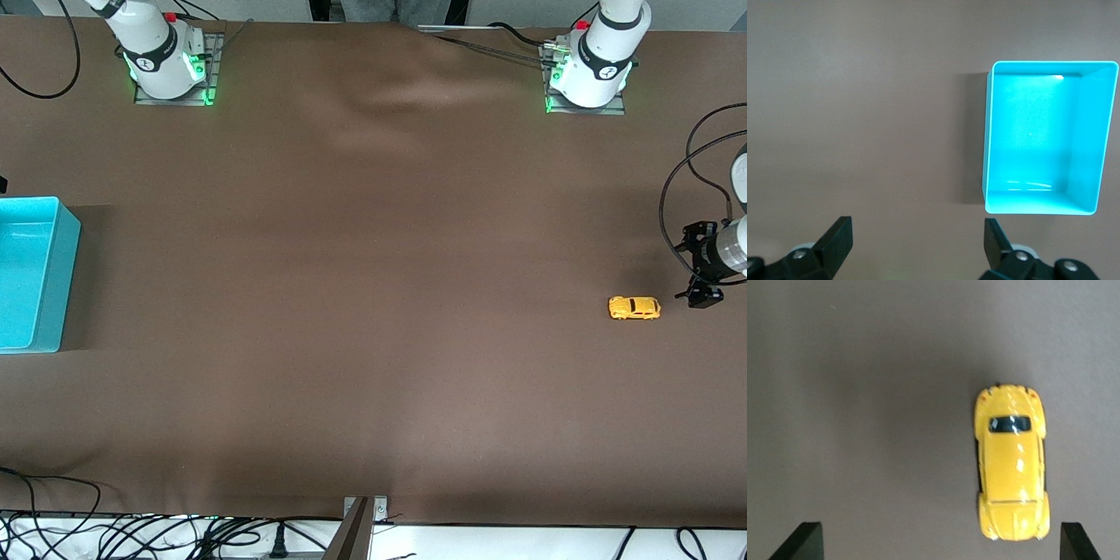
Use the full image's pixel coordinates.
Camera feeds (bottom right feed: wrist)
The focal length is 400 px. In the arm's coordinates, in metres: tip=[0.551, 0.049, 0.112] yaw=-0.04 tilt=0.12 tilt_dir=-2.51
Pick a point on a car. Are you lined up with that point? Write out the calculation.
Car: at (1010, 460)
Where the gripper would land: (968, 438)
Error right in the picture ≈ 0.029 m
Error up in the picture ≈ -0.004 m
Picture right, in the arm's axes = (cos(yaw), sin(yaw)) = (cos(-0.04), sin(-0.04)) = (0.999, -0.040)
Picture up, in the arm's axes = (-sin(yaw), cos(yaw)) = (0.040, 0.999)
Move = error right * picture right + error up * picture up = 0.029 * (0.999, -0.040) + (-0.004) * (0.040, 0.999) = (0.029, -0.005) m
Target = tip + move = (0.551, 0.049) + (0.029, -0.005) = (0.580, 0.044) m
Distance to move = sqrt(0.029^2 + (-0.005)^2) = 0.029 m
Lined up (within 0.02 m)? 0.029 >= 0.02, so no
